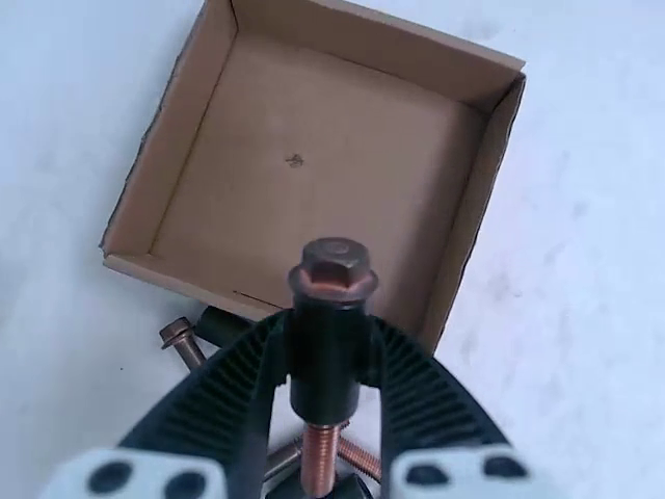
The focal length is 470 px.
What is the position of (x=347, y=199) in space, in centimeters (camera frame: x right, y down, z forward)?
(0.2, -2.7, 25.0)

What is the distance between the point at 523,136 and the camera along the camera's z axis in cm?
25.8

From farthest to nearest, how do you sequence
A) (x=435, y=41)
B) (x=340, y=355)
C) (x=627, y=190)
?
(x=627, y=190)
(x=435, y=41)
(x=340, y=355)

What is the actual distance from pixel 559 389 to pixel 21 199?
29.9cm

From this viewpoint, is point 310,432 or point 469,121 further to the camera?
point 469,121

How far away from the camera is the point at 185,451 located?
0.079 m

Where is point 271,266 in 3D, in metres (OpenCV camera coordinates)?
(-0.038, 0.009, 0.246)

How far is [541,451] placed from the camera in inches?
9.63

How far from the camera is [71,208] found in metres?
0.246

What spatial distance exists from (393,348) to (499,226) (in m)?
0.165

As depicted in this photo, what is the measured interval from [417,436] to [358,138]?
19.4 centimetres

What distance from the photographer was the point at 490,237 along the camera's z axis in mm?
252

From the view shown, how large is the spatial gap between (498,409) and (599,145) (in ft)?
0.504

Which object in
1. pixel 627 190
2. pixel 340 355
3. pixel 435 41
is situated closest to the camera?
pixel 340 355

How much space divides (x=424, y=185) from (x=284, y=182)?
0.247ft

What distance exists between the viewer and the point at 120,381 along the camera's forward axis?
0.241 meters

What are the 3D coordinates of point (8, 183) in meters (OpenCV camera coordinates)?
(-0.176, -0.035, 0.246)

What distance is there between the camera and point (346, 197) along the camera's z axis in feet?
0.822

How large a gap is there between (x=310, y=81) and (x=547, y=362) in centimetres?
19.6

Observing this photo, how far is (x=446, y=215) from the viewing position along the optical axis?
0.251 m

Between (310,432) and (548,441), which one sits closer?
(310,432)

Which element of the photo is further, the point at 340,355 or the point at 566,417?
the point at 566,417

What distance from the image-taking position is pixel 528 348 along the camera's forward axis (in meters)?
0.248
